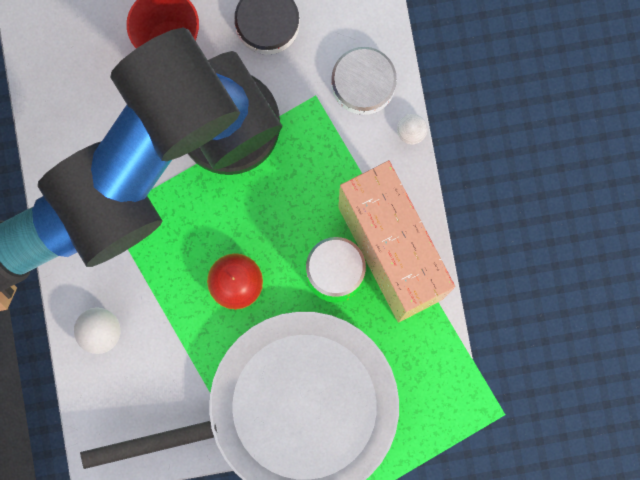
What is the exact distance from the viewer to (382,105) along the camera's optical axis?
2150mm

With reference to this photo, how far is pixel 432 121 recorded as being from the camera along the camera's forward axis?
3.073 meters

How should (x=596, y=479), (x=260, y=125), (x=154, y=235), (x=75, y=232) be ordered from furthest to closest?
(x=596, y=479) → (x=154, y=235) → (x=260, y=125) → (x=75, y=232)

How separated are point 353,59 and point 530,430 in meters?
1.090

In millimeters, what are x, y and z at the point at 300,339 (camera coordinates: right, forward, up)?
(-25, 2142, -129)

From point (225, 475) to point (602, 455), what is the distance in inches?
26.96

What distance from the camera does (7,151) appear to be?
3068mm

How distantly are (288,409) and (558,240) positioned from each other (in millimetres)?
1057

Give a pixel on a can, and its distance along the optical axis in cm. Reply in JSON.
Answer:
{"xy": [335, 269], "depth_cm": 204.5}

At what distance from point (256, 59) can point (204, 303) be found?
0.330 m

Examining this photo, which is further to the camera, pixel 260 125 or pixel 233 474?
pixel 233 474

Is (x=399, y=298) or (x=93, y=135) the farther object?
(x=93, y=135)

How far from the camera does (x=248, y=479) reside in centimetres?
208.5

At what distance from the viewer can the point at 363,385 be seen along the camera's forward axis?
2.135 meters

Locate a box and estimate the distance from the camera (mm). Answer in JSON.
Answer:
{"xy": [394, 241], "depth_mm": 1949}

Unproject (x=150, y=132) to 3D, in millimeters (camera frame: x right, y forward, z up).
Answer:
(-186, 1818, 118)

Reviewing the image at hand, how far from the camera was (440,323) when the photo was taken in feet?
7.048

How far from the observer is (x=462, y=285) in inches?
119.66

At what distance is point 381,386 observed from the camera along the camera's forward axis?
212.0 cm
